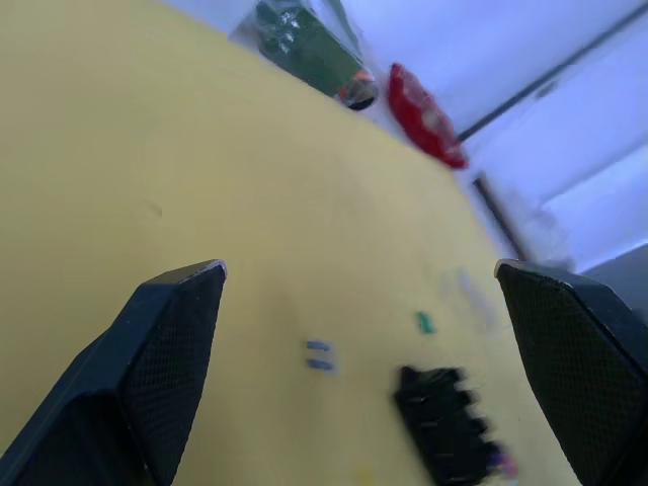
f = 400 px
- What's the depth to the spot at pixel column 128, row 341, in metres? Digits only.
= 0.061
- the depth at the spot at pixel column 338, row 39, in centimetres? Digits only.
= 45.5
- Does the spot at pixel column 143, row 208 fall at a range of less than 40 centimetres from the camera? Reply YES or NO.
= YES
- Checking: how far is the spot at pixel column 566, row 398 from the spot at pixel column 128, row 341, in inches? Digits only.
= 3.1
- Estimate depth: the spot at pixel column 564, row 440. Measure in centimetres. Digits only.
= 7.3
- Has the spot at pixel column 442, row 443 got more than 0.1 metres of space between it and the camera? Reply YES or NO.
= YES
